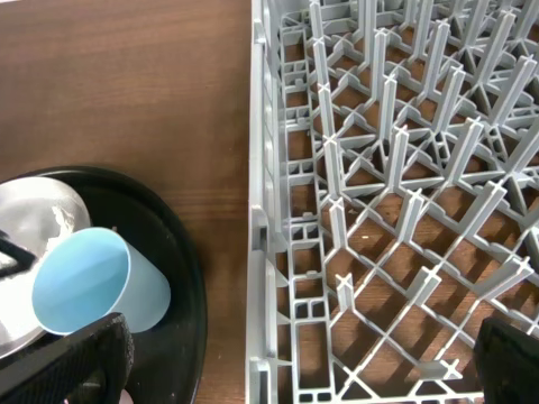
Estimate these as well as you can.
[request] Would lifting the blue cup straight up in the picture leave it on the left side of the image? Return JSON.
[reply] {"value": "yes"}
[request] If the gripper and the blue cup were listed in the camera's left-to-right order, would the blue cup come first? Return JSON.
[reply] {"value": "yes"}
